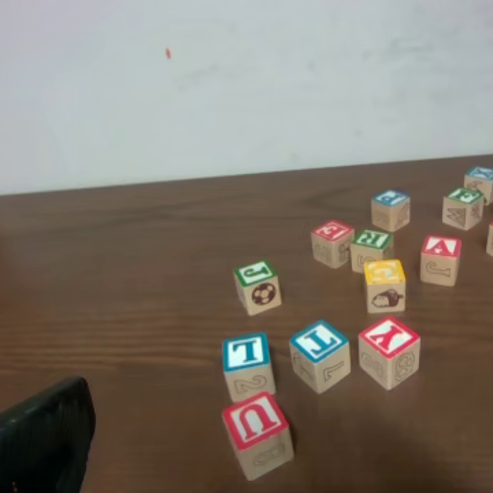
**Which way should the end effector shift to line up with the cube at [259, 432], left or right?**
left

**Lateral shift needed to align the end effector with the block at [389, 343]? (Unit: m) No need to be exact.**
0.06 m right

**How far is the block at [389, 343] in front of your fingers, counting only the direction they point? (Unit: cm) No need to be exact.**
16 cm

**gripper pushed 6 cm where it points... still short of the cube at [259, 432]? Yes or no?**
yes

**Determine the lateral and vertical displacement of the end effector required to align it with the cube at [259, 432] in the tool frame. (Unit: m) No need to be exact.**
0.02 m left, 0.12 m down

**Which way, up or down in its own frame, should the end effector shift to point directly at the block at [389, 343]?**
down

